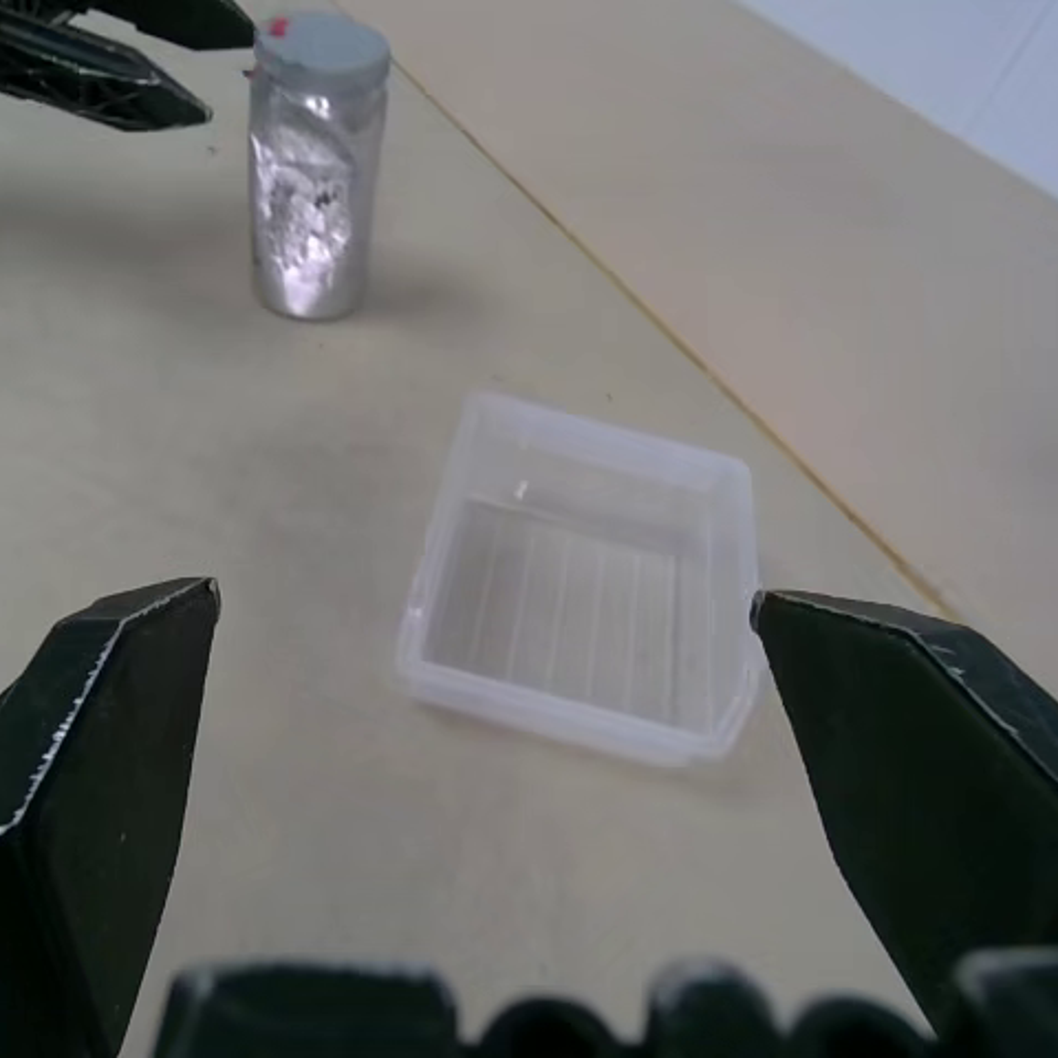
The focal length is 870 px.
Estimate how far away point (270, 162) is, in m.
0.331
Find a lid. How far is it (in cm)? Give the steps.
Location: (314, 49)
Endpoints: (256, 52), (389, 52)
Apparent size = 389 - 256 = 133 px
Real size: about 4.8 cm
Depth = focal length * real size / apparent size = 870 * 4.8 / 133 = 31.4 cm
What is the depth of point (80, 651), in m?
0.072
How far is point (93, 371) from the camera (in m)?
0.337
